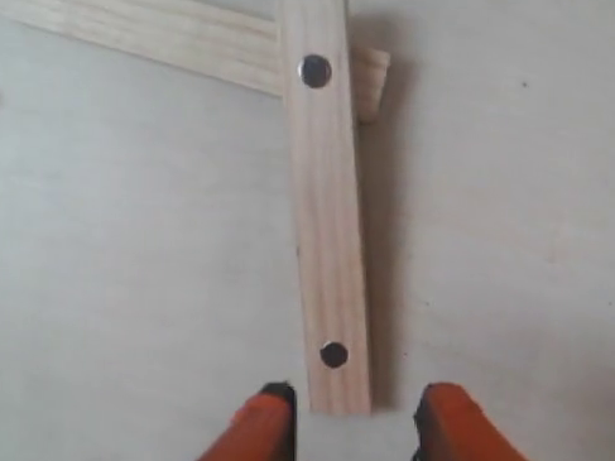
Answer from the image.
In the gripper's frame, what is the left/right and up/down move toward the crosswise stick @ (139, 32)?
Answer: You'd go 5.8 cm left and 7.1 cm up.
